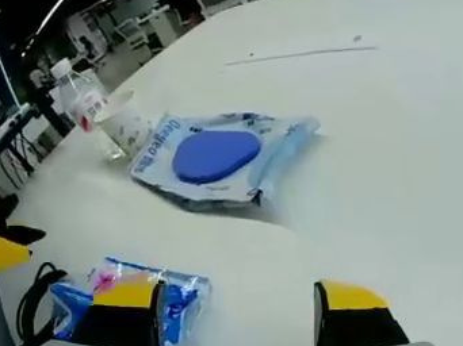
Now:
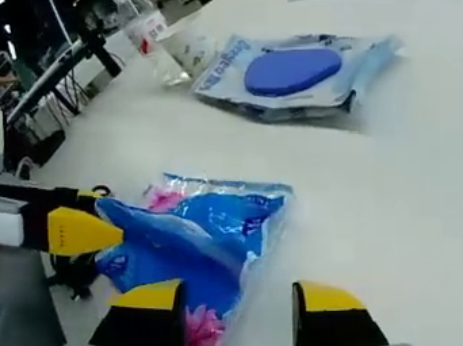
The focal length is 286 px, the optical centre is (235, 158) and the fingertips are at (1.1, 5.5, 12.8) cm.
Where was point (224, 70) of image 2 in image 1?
[156, 151]
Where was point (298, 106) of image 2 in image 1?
[216, 199]
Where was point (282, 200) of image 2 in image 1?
[196, 293]
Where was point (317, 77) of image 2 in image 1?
[236, 165]
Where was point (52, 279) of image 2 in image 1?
out of view
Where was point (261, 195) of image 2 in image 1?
[181, 286]
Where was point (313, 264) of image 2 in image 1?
[228, 345]
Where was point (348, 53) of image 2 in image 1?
[267, 136]
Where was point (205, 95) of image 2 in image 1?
[139, 178]
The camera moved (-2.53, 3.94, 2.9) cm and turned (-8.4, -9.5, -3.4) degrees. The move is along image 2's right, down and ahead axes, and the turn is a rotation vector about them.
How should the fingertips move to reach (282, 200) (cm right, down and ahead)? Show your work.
In image 1: (196, 293)
Lens distortion: too large to triangulate
Depth ≈ 16.4 cm
Right of the camera = (x - centre x) * depth / focal length = (282 - 235) * 16.4 / 286 = 2.7 cm
Down from the camera = (y - centre y) * depth / focal length = (200 - 158) * 16.4 / 286 = 2.4 cm
From the fingertips = (right, down, depth) - fingertips = (2.7, 2.4, 16.4) - (1.1, 5.5, 12.8) = (1.6, -3.1, 3.6) cm
Between the fingers? no
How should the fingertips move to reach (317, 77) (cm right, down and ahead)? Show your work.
In image 1: (236, 165)
Lens distortion: too large to triangulate
Depth ≈ 23.6 cm
Right of the camera ≈ 7.2 cm
Down from the camera ≈ -7.1 cm
From the fingertips = (right, down, depth) - fingertips = (7.2, -7.1, 23.6) - (1.1, 5.5, 12.8) = (6.1, -12.6, 10.8) cm
Between the fingers? no
